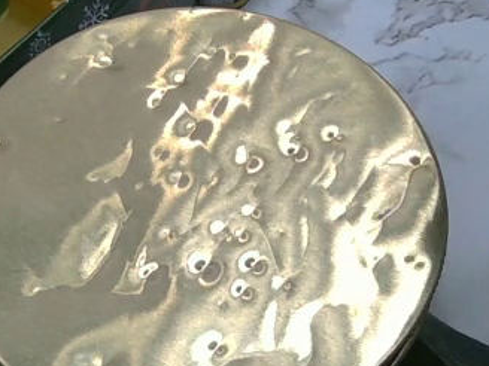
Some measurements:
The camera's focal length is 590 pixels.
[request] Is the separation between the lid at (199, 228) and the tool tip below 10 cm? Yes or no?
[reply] yes
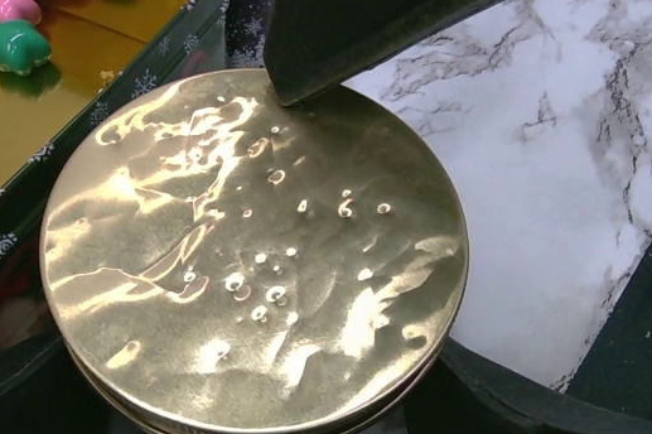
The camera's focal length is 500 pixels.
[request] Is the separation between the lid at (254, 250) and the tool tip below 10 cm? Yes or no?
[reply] yes
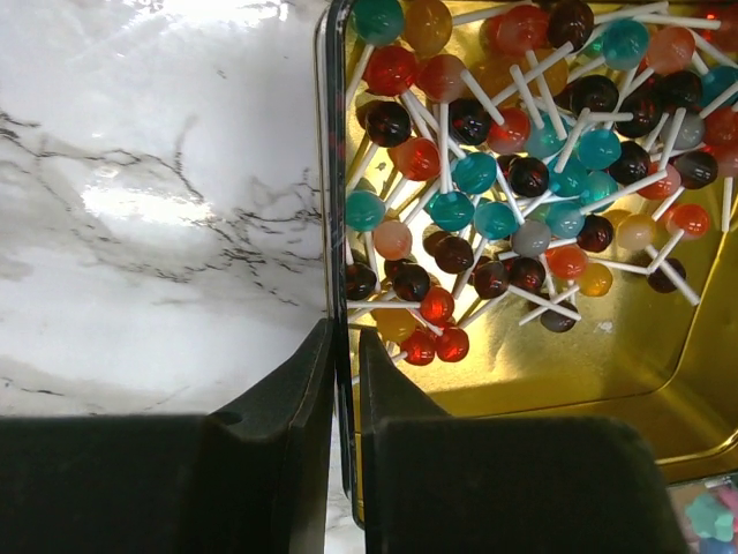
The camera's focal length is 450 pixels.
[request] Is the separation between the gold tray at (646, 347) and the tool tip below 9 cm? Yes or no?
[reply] no
